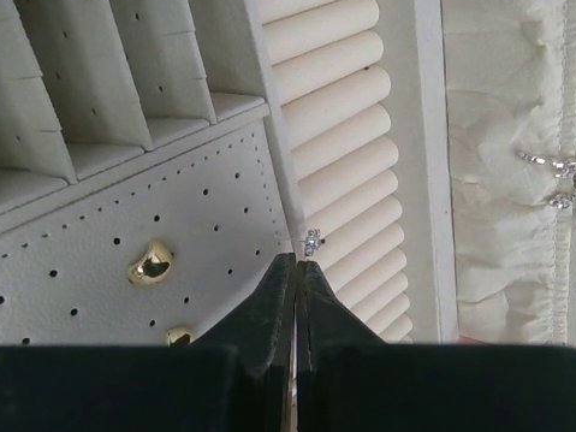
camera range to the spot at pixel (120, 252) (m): 0.12
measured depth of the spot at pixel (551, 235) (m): 0.19
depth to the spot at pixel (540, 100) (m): 0.17
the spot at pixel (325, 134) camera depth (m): 0.17
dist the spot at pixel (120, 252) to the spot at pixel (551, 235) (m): 0.17
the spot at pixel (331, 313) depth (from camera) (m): 0.10
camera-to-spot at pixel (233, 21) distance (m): 0.13
